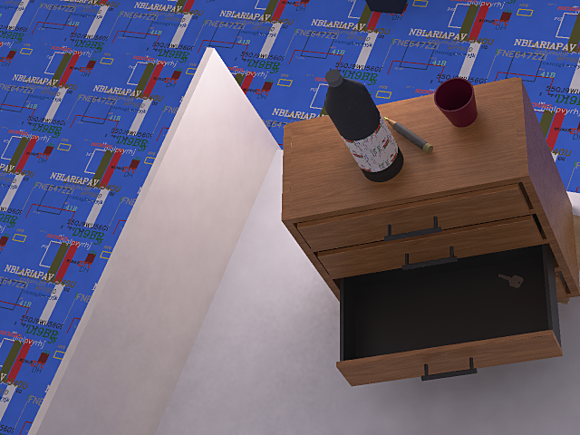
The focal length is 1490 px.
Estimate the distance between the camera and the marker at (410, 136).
roughly 9.9 feet

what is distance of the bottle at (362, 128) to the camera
roughly 9.4 feet

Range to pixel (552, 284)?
roughly 10.2 feet

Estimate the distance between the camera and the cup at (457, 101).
roughly 9.9 feet

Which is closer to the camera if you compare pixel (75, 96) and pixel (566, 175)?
pixel (566, 175)

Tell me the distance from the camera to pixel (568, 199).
roughly 11.1 feet

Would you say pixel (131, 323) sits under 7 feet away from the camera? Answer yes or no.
no

